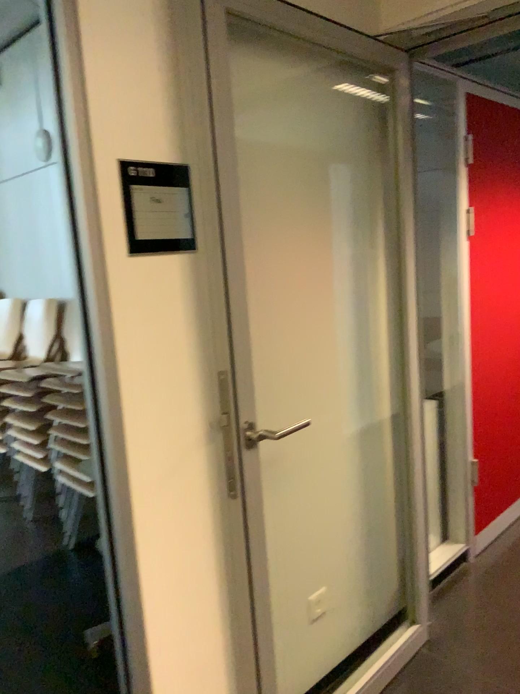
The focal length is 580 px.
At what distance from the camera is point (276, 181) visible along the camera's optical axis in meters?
1.69

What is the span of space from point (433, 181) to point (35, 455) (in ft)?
7.75

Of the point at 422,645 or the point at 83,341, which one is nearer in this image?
the point at 83,341

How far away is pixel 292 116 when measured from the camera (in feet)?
5.66

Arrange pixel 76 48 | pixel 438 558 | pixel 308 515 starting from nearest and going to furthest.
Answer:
pixel 76 48 → pixel 308 515 → pixel 438 558

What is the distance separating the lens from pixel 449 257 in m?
2.57

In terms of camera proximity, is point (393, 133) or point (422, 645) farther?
point (422, 645)

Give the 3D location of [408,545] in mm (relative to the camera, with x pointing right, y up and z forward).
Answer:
(603, -825, 2320)

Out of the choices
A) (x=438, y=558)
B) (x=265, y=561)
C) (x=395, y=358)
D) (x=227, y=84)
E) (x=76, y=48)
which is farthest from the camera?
(x=438, y=558)

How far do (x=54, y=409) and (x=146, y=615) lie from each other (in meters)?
1.62

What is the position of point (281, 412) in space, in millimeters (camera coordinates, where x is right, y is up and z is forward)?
(70, -221, 1761)

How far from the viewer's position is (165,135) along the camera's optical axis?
1368mm

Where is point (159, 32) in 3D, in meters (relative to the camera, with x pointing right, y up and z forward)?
(-0.23, 0.71, 1.33)

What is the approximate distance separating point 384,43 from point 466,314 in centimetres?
124

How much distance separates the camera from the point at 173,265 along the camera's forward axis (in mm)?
1430

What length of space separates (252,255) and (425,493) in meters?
1.56

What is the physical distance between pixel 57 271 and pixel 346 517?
185 centimetres

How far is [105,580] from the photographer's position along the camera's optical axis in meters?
1.45

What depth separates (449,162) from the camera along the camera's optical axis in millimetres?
2510

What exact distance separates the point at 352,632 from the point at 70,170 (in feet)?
5.98

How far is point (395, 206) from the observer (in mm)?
1942

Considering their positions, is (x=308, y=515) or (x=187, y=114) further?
(x=308, y=515)

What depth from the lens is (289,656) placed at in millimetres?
1838
